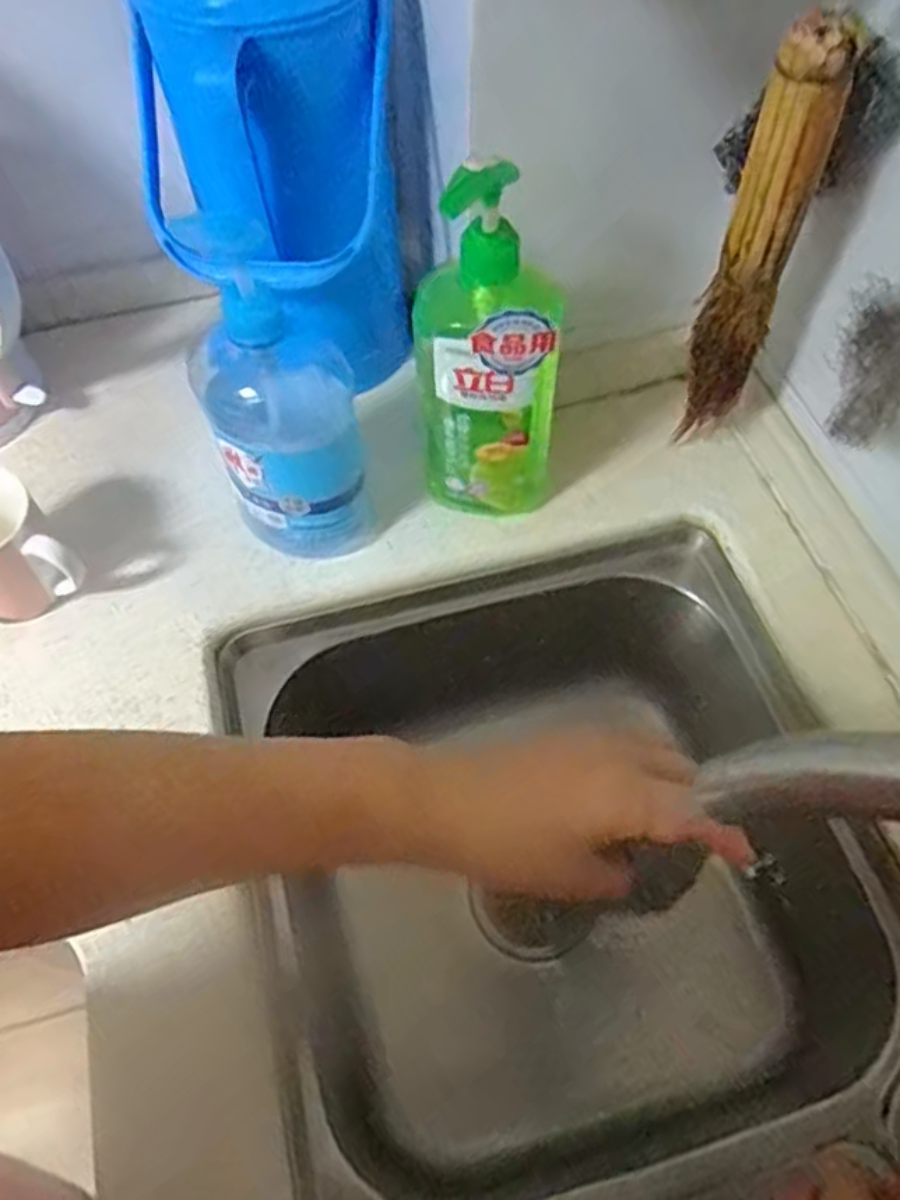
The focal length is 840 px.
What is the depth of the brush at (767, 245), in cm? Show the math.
Opposite edges: (835, 10), (693, 436)
True span across the line of sight ≈ 28.3 cm
Span in pixels = √((835 - 693)² + (436 - 10)²) = 449 px
Distance = focal length · true span / span in pixels = 840 · 28.3 / 449 = 52.9 cm
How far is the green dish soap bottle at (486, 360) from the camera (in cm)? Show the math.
Opposite edges: (488, 160), (486, 516)
True span across the line of sight ≈ 24.1 cm
Span in pixels = √((488 - 486)² + (516 - 160)²) = 356 px
Distance = focal length · true span / span in pixels = 840 · 24.1 / 356 = 56.9 cm
